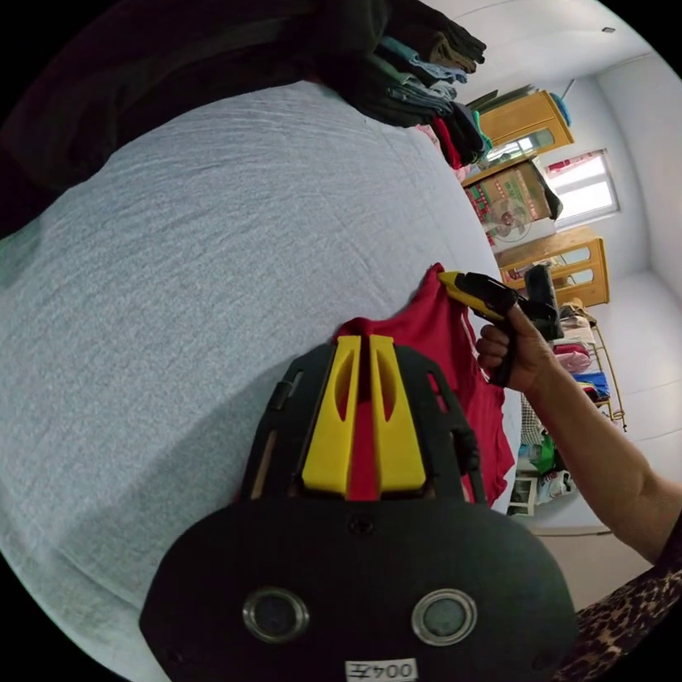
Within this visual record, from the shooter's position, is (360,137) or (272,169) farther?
(360,137)

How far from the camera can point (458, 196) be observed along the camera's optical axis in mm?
605

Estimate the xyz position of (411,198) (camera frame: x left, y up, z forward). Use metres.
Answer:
(-0.110, 0.230, 0.326)

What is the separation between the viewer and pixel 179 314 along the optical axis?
10.4 centimetres

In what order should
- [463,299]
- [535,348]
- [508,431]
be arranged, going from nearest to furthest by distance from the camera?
1. [535,348]
2. [463,299]
3. [508,431]

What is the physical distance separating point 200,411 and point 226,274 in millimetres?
75

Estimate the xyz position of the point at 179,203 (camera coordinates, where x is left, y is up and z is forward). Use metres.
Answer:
(0.098, 0.081, 0.107)

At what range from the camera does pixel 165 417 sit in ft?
0.295

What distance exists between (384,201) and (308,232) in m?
0.152

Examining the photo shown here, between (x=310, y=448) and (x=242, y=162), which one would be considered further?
(x=242, y=162)

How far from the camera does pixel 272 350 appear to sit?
0.136 meters

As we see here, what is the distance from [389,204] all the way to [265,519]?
12.68 inches

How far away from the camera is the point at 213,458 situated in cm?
10.0

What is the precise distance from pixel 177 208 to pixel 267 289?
77mm

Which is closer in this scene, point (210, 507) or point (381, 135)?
point (210, 507)

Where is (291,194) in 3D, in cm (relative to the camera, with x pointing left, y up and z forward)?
(4.1, 11.7, 16.6)

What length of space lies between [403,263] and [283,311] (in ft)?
0.564

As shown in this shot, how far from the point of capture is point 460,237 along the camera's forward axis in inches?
18.66

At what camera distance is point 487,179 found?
75.96 inches

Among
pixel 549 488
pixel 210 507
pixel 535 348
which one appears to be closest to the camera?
pixel 210 507

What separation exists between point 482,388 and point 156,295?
0.441 meters

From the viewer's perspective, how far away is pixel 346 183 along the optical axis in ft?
0.713

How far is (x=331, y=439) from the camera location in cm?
7.3
